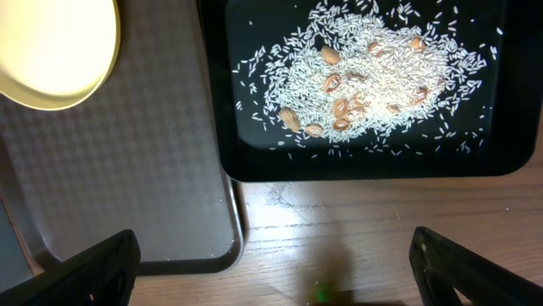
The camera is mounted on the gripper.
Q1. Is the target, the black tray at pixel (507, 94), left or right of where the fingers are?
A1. right

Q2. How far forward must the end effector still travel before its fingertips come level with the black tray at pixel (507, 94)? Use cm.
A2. 17.5

